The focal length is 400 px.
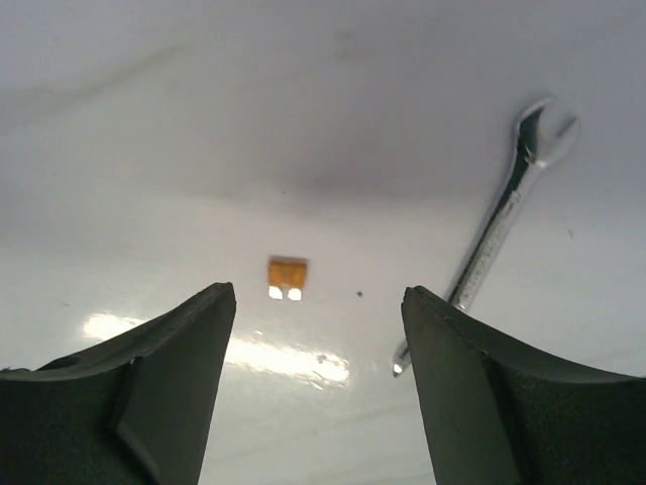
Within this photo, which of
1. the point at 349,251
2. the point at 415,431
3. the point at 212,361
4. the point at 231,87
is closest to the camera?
the point at 212,361

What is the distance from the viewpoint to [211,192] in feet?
0.612

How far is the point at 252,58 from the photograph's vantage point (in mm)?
172

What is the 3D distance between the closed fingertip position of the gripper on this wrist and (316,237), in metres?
0.050

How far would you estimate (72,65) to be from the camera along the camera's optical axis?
6.68 inches

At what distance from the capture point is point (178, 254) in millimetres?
194

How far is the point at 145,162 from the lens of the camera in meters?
0.182

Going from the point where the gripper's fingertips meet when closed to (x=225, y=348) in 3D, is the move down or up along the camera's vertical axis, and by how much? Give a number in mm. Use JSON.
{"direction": "down", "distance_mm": 18}

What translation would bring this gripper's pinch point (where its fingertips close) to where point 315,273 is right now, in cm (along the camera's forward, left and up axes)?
(5.1, 0.0, 0.4)

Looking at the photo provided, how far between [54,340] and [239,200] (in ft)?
0.405

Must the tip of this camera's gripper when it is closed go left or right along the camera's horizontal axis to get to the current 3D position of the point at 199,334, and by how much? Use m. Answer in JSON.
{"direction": "left", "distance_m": 0.029}

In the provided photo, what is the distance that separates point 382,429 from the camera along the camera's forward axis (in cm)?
22.6

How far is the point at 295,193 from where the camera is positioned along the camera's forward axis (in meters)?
0.188

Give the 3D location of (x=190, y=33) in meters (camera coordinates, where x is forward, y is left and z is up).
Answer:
(0.168, 0.058, 0.090)

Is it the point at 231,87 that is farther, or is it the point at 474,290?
the point at 474,290

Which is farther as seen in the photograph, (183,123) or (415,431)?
(415,431)

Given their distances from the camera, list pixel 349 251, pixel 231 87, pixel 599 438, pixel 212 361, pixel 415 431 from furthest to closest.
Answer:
1. pixel 415 431
2. pixel 349 251
3. pixel 231 87
4. pixel 212 361
5. pixel 599 438

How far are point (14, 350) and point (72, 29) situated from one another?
0.526 ft

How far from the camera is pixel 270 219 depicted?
191 millimetres

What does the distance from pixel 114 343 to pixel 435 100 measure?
159 mm

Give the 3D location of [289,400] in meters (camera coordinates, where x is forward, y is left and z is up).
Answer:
(0.219, 0.020, -0.086)

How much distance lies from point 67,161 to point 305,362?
5.96 inches

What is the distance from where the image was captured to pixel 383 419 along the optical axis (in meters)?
0.225

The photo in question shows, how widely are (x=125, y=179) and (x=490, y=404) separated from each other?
176 mm

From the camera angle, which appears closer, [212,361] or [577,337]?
[212,361]

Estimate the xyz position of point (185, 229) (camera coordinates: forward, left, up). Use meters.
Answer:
(0.191, 0.068, 0.007)

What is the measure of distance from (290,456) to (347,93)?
0.200 metres
